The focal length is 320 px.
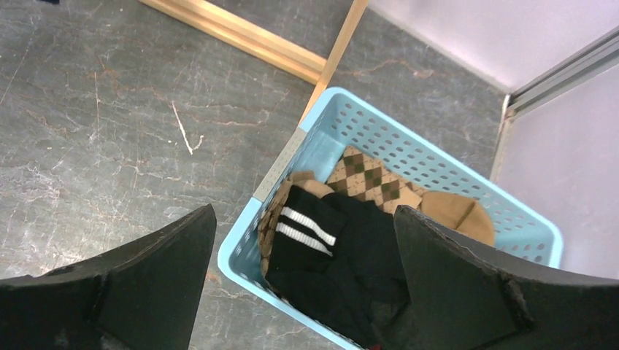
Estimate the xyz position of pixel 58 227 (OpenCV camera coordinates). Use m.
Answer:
(-0.240, 0.050, 0.300)

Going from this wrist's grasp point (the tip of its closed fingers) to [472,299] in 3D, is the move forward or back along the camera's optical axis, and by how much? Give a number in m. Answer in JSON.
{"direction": "back", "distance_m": 0.070}

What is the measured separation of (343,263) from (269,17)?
1.110 ft

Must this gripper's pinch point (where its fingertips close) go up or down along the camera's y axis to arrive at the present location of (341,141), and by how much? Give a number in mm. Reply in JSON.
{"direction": "up", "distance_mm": 60}

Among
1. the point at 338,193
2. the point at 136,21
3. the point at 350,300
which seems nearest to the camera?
the point at 350,300

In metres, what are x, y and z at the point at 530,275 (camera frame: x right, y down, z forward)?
(0.049, 0.022, 0.069)

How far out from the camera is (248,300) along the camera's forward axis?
31.9 centimetres

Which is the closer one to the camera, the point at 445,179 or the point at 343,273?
the point at 343,273

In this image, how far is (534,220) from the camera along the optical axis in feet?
1.097

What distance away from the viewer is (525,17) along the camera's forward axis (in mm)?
416

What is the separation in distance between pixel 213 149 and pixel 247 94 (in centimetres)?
8.3

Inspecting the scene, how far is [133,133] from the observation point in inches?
13.47

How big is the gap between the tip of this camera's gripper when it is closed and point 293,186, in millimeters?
193

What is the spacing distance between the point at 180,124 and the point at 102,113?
0.081 meters

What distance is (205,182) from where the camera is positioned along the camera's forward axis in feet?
1.130

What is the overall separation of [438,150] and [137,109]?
1.083 ft

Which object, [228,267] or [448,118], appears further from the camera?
[448,118]

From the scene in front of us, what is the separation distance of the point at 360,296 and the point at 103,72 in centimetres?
36.9

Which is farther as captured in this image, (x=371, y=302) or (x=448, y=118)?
(x=448, y=118)

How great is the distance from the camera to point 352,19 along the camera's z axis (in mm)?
290

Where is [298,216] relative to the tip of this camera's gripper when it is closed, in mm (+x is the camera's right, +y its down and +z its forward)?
(-9, 27, 187)

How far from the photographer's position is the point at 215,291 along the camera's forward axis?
315 millimetres

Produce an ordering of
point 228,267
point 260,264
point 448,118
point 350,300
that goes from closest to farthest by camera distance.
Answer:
1. point 228,267
2. point 350,300
3. point 260,264
4. point 448,118

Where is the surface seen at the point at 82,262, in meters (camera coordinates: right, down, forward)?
(-0.060, 0.023, 0.084)

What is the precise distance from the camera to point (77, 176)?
317 mm

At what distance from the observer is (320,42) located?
437 mm

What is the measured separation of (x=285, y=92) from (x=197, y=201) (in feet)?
0.564
